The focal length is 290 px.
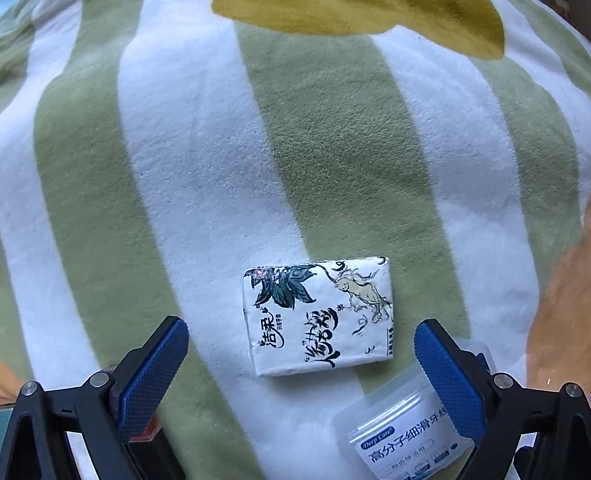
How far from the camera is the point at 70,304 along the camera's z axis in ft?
0.437

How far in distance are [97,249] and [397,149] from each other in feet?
0.573

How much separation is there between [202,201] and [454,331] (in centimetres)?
15.2

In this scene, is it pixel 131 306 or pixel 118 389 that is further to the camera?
pixel 131 306

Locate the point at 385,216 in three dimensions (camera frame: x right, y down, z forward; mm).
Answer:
(46, -12, 141)

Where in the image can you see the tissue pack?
[319, 314]

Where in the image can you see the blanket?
[191, 198]

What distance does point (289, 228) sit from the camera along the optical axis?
0.454 ft

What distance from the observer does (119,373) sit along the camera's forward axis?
0.073 metres

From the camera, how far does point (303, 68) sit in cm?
14.5

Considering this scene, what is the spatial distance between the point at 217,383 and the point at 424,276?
0.121m

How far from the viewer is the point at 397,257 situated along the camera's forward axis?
139 millimetres

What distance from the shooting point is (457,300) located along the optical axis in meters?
0.137

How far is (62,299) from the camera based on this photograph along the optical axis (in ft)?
0.436

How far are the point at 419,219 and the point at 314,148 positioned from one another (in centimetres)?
6.6

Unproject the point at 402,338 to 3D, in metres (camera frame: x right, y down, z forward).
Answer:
(0.055, 0.051, 0.136)

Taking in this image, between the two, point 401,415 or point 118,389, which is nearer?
point 118,389

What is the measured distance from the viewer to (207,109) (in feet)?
0.463
